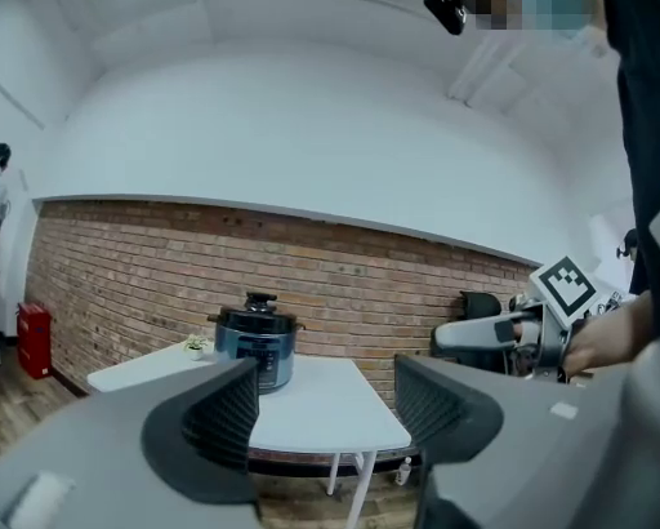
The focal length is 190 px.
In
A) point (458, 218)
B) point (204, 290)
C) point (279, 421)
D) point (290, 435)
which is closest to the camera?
point (290, 435)

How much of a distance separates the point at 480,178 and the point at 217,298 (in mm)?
1766

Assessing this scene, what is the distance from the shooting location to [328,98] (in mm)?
999

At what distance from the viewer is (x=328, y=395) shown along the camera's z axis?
1.726ft

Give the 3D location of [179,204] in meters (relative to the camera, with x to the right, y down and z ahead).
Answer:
(-0.861, -0.343, 0.927)

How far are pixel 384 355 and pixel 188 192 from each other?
128.6 cm

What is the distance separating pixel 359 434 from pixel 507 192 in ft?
5.647

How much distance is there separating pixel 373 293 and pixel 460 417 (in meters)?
0.966

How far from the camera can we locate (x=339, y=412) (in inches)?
17.25

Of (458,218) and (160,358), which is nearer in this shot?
(160,358)

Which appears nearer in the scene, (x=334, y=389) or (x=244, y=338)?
(x=244, y=338)

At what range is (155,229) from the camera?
34.88 inches

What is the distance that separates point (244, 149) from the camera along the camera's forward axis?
0.871m

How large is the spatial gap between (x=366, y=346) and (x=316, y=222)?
0.693 metres

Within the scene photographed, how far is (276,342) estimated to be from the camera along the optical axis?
0.485m

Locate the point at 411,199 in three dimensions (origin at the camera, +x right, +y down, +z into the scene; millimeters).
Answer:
(431, -343, 950)

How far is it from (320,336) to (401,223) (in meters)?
0.682

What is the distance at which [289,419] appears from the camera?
377mm

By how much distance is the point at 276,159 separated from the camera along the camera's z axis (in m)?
0.883

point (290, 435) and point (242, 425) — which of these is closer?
point (242, 425)

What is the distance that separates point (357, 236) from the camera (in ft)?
3.368

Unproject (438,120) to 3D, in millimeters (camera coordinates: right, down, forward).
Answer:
(793, -1047, 1111)

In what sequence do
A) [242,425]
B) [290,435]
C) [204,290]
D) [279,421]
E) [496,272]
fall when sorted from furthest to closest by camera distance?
[496,272] > [204,290] > [279,421] > [290,435] > [242,425]
